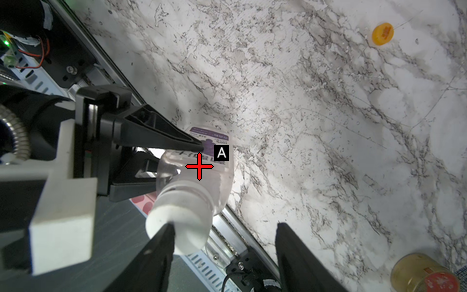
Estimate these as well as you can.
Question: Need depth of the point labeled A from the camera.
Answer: About 149 mm.

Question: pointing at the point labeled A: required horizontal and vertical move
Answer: Jog 26 mm to the left and 2 mm up.

